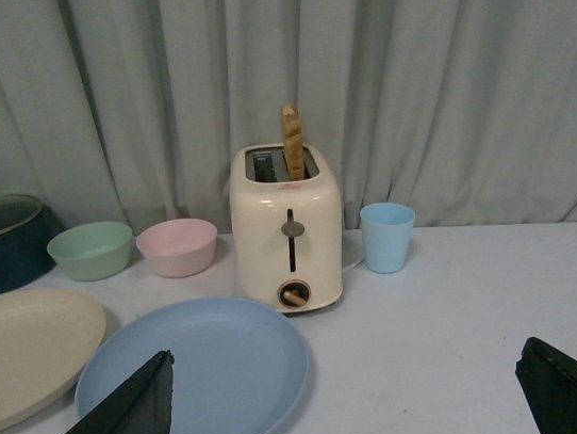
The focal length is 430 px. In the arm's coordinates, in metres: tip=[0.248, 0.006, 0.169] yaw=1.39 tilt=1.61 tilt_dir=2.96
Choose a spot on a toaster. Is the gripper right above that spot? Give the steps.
Toaster: pixel (287, 223)
Where the gripper would land: below the picture
Gap right in the picture ≈ -0.020 m
Gap up in the picture ≈ 0.343 m
Picture right, in the arm's axes = (cos(yaw), sin(yaw)) = (cos(1.39), sin(1.39)) = (0.180, 0.984)
Picture up, in the arm's axes = (-sin(yaw), cos(yaw)) = (-0.984, 0.180)
Move = gap right * picture right + gap up * picture up = -0.020 * (0.180, 0.984) + 0.343 * (-0.984, 0.180) = (-0.341, 0.042) m
New position = tip + move = (0.248, 0.006) + (-0.341, 0.042) = (-0.093, 0.048) m
Distance to move = sqrt((-0.341)^2 + 0.042^2) = 0.344 m
Lined up (within 0.02 m)? 0.344 >= 0.02, so no
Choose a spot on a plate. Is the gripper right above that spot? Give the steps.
Plate: pixel (241, 365)
Where the gripper would land: below the picture
Gap right in the picture ≈ -0.075 m
Gap up in the picture ≈ 0.273 m
Picture right, in the arm's axes = (cos(yaw), sin(yaw)) = (cos(1.39), sin(1.39)) = (0.180, 0.984)
Picture up, in the arm's axes = (-sin(yaw), cos(yaw)) = (-0.984, 0.180)
Move = gap right * picture right + gap up * picture up = -0.075 * (0.180, 0.984) + 0.273 * (-0.984, 0.180) = (-0.282, -0.025) m
New position = tip + move = (0.248, 0.006) + (-0.282, -0.025) = (-0.034, -0.019) m
Distance to move = sqrt((-0.282)^2 + (-0.025)^2) = 0.283 m
Lined up (within 0.02 m)? 0.283 >= 0.02, so no
